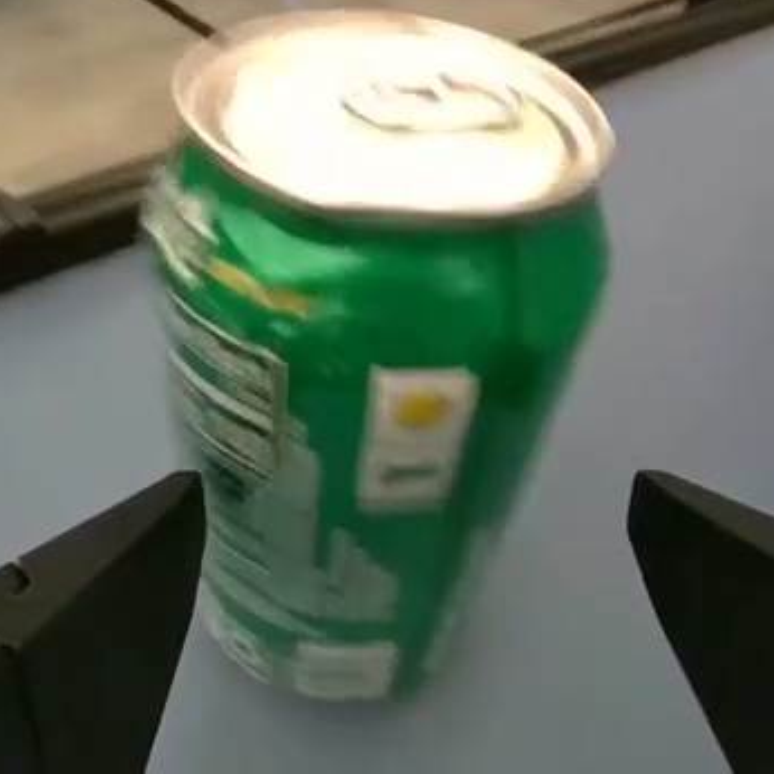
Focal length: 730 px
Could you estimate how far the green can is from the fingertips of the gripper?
0.046 meters

